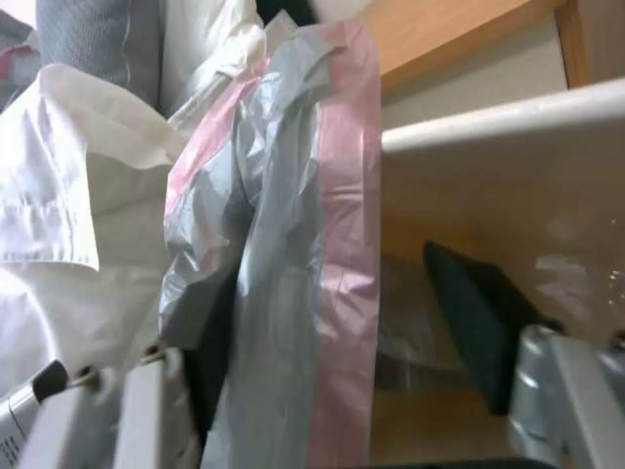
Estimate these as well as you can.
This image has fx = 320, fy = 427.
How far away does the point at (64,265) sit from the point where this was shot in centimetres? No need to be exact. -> 35
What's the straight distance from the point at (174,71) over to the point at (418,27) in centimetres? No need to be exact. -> 47
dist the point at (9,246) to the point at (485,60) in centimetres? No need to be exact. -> 48
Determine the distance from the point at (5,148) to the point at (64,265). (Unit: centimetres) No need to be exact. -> 10
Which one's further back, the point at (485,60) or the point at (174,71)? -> point at (174,71)
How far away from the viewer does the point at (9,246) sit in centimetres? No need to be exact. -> 32
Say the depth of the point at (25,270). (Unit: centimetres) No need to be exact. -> 34
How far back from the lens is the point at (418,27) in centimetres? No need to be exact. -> 32
